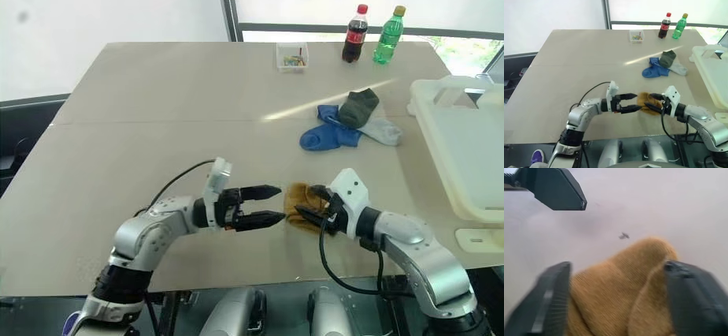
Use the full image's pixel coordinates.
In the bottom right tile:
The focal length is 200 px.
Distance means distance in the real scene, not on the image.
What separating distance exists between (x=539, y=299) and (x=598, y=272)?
67 mm

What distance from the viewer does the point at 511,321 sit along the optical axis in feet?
0.197

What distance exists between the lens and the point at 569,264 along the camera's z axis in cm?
9.1

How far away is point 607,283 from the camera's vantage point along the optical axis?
12.5 cm

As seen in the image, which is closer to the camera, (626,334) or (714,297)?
(714,297)

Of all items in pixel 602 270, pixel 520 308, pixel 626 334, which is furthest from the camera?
pixel 602 270

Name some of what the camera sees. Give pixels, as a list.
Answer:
- sock (627,304)

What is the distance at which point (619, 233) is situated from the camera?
182 millimetres

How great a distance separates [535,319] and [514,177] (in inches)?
5.39

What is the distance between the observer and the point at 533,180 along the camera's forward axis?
15.0cm

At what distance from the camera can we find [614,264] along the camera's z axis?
5.34 inches

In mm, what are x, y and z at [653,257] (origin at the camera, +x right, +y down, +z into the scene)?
(23, 3, 131)

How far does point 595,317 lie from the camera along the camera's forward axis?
106 mm

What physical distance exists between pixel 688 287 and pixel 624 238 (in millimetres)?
106

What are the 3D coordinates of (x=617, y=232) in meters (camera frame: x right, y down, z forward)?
(0.001, -0.018, 0.183)

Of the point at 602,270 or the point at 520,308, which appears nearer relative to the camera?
the point at 520,308

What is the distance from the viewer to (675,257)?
0.423 feet

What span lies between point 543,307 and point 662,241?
93mm
